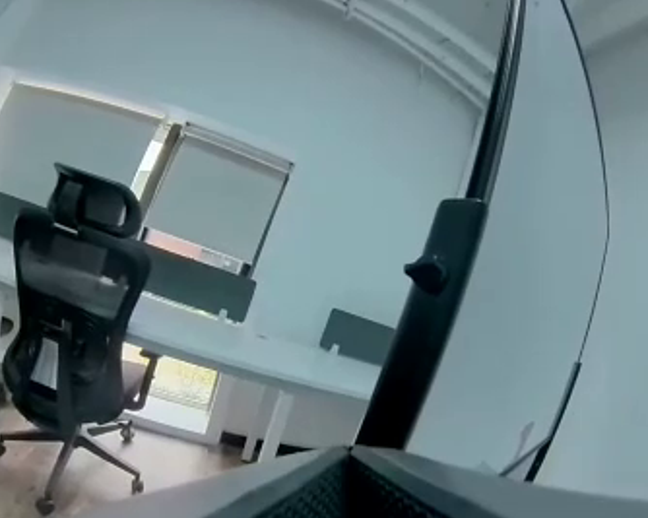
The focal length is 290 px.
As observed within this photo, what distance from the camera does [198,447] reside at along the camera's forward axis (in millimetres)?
1385

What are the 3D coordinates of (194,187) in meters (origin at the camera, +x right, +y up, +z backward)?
(-0.754, 0.432, -1.662)

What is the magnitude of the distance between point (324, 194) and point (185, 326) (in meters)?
1.07

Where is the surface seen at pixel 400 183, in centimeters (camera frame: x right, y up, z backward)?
(49.0, 49.9, -185.9)

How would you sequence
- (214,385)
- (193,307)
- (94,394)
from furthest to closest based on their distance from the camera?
1. (214,385)
2. (193,307)
3. (94,394)

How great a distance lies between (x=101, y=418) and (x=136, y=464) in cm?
52.8

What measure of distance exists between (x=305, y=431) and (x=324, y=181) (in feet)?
5.08

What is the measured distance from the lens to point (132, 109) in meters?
1.55

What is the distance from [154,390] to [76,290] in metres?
1.20

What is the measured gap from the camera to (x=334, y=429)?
1.67 m

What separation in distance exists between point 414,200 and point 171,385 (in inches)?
77.82

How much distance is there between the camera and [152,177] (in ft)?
5.27

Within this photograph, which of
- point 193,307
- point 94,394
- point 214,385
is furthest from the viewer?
point 214,385

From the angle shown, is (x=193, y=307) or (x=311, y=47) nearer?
(x=193, y=307)

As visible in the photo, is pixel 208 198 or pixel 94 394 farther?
pixel 208 198

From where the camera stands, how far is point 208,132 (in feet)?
5.50

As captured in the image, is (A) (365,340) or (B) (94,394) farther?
(A) (365,340)

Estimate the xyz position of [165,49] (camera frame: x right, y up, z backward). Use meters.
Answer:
(-0.948, 1.282, -1.504)

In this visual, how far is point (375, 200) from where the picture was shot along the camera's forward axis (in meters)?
1.81

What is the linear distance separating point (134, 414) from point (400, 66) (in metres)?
2.77

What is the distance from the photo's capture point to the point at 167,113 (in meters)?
1.58

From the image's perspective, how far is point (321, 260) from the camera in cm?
172.0

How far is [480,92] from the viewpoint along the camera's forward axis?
5.755ft
